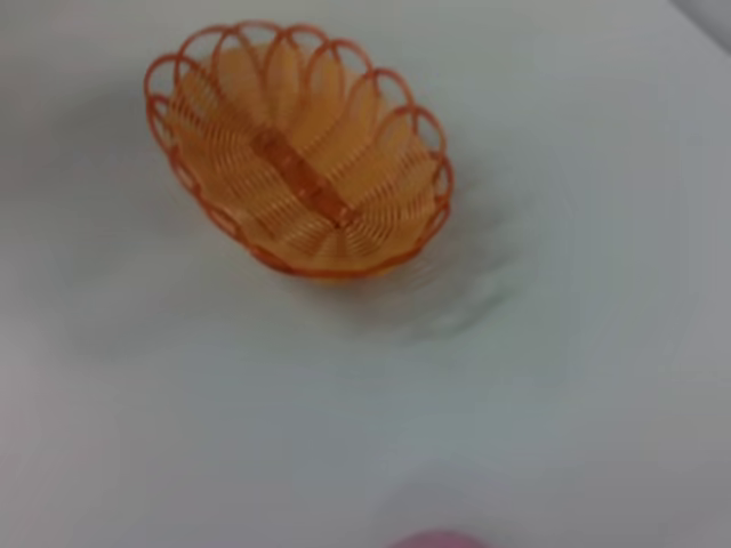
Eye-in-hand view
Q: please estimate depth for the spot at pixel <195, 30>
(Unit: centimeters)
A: 44.3
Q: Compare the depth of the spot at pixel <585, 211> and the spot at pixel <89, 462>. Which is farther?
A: spot at pixel <585, 211>
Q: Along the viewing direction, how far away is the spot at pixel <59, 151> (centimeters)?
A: 39.7
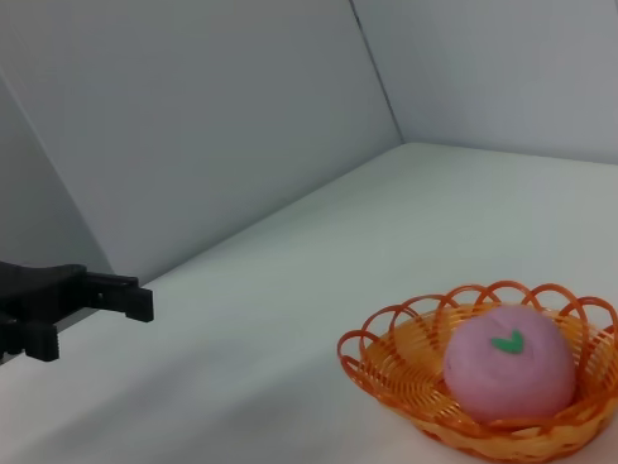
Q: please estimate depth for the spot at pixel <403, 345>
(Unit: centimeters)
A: 49.5
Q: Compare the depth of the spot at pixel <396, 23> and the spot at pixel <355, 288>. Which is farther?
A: spot at pixel <396, 23>
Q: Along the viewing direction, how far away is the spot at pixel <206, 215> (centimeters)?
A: 90.7
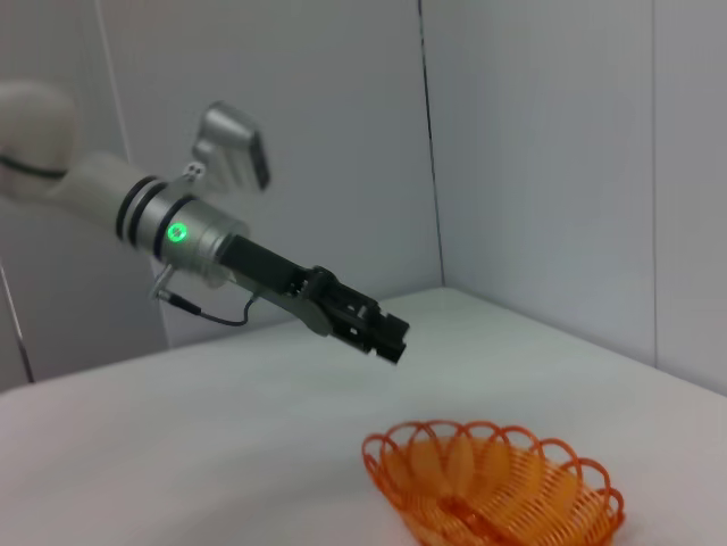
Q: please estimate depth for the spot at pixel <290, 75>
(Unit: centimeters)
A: 86.8
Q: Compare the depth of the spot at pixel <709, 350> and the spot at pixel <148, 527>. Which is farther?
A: spot at pixel <709, 350>
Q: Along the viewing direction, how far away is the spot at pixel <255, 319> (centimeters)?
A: 91.4
